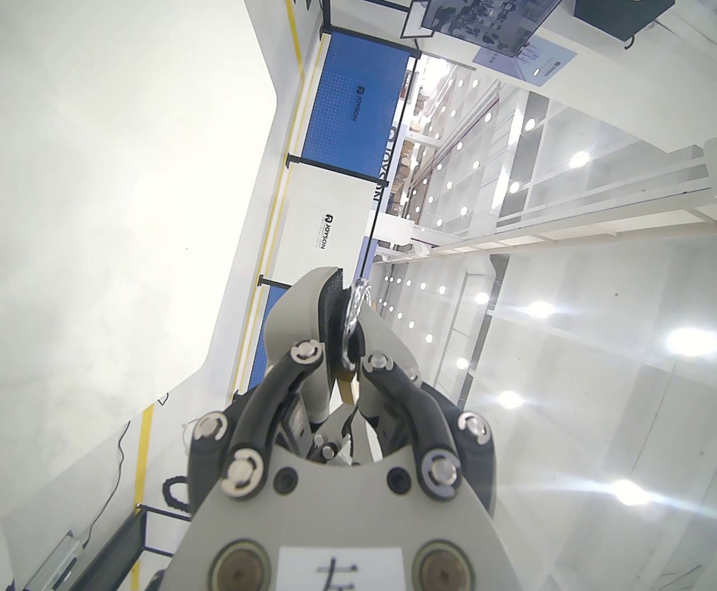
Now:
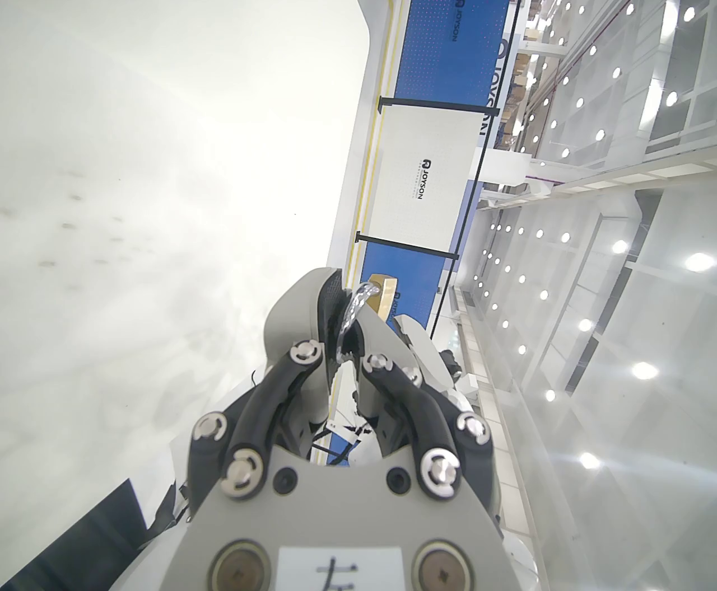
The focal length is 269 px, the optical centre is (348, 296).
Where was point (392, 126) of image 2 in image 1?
[299, 181]
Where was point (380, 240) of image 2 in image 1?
[283, 285]
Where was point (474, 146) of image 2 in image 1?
[369, 209]
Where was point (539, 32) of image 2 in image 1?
[421, 126]
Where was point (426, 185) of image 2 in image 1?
[328, 237]
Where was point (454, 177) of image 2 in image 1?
[352, 233]
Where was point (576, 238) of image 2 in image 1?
[450, 290]
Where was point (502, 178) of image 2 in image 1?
[393, 238]
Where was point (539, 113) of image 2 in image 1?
[420, 190]
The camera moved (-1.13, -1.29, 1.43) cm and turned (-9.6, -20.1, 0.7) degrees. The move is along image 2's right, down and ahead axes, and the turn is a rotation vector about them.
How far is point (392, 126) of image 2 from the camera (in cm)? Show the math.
Same point in image 1: (299, 181)
Lens distortion: small
With the camera's turn undone = (299, 181) rotated by (9.6, 20.1, -0.7) degrees = (393, 123)
Shift in y = 123 - 126 = -3 px, too small to triangulate
Depth: about 279.5 cm
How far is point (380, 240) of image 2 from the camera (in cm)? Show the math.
Same point in image 1: (283, 285)
Lens distortion: small
With the camera's turn undone = (283, 285) rotated by (9.6, 20.1, -0.7) degrees = (378, 240)
Shift in x = 378 - 380 = -2 px, too small to triangulate
Depth: about 324.9 cm
